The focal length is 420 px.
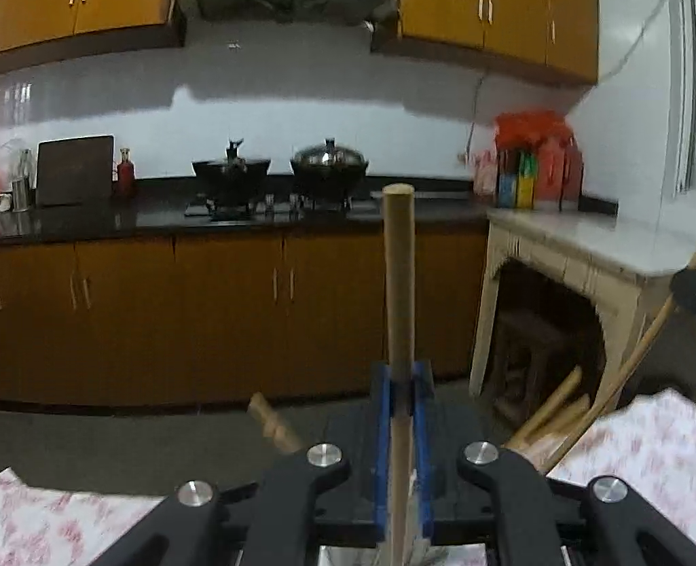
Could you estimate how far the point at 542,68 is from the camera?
5.532ft

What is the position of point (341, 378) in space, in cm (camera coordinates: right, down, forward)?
(-2.9, 38.8, 167.1)

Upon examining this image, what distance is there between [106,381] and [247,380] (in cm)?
58.7

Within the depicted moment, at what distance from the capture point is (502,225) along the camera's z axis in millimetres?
1456

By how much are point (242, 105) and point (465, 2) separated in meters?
1.091

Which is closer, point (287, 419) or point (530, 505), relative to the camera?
point (530, 505)

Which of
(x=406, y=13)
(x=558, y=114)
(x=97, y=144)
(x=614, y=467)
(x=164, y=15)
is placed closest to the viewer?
(x=614, y=467)

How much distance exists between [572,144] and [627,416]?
169.8cm

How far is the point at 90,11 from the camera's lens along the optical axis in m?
1.121

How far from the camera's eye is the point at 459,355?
70.19 inches

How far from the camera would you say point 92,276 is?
4.195 ft

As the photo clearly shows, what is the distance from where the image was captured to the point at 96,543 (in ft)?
1.152

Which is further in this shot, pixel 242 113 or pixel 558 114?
pixel 558 114

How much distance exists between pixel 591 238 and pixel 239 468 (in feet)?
4.565

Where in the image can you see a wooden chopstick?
(400,304)

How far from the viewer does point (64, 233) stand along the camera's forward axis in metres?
1.212

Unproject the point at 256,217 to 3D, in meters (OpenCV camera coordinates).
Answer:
(-0.321, -0.223, 1.417)

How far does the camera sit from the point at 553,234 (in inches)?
45.66
